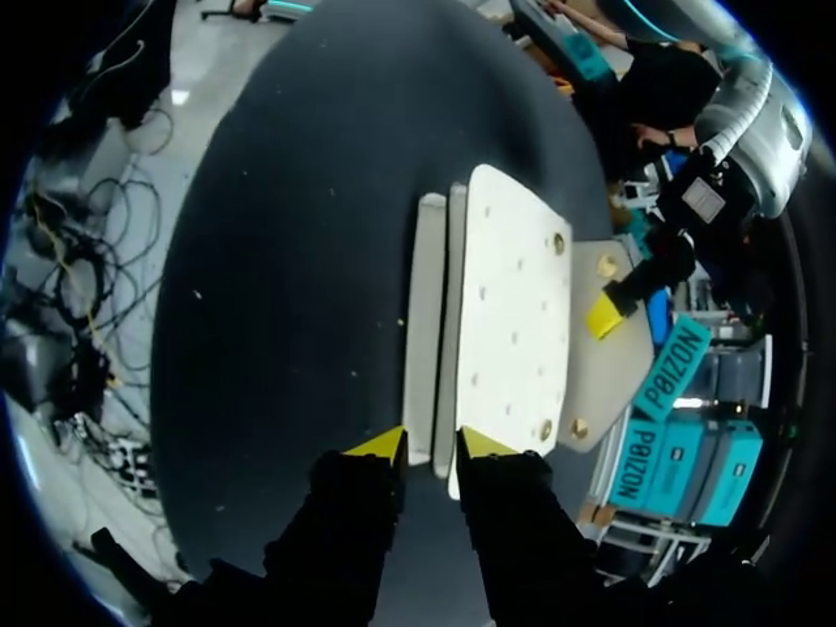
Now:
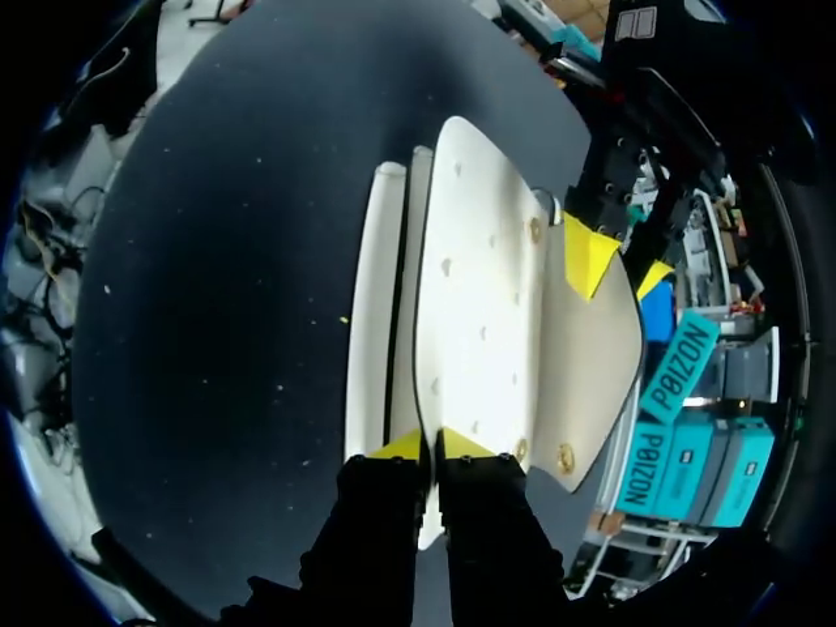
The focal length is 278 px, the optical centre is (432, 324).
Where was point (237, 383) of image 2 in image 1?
[315, 372]
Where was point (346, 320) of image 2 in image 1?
[403, 323]
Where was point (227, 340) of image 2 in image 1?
[309, 338]
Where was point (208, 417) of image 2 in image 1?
[289, 401]
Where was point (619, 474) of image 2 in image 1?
[613, 468]
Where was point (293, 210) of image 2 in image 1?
[358, 233]
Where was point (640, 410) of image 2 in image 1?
[634, 408]
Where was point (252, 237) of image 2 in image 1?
[327, 254]
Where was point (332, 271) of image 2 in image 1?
[390, 283]
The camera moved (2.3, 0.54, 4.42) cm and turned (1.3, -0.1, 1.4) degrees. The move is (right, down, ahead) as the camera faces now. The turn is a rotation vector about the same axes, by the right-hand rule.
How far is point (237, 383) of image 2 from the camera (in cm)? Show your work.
In image 1: (315, 372)
Lens distortion: too large to triangulate
Estimated depth: about 10.0 cm
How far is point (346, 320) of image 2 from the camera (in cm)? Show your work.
In image 1: (403, 323)
Lens distortion: small
Without the rotation = (403, 323) rotated by (-1.3, 0.1, -1.4) degrees = (404, 330)
Parallax in x = 404 - 346 = 58 px
Pixels from centre = 404 - 432 = -28 px
Depth = (focal length * move right - pixels from centre * move ahead) / parallax = (278 * 2.3 - (-28) * 4.42) / 58 = (639.4 - (-123.76)) / 58 = 763.16 / 58 = 13.2 cm
